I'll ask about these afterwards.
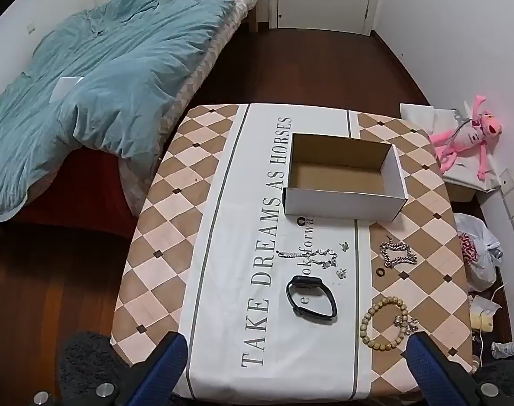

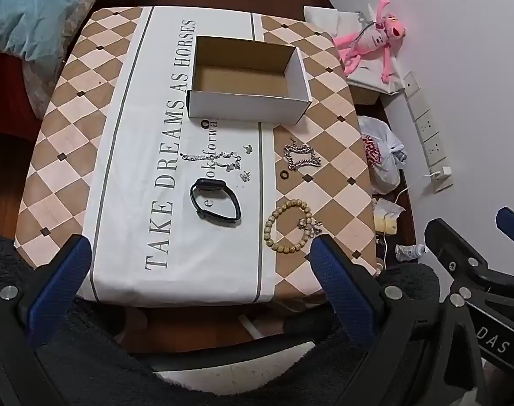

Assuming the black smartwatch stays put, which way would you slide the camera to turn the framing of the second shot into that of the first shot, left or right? Left
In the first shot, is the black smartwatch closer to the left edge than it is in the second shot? No
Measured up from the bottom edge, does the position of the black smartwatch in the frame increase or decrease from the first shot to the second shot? Increase
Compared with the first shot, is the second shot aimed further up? No
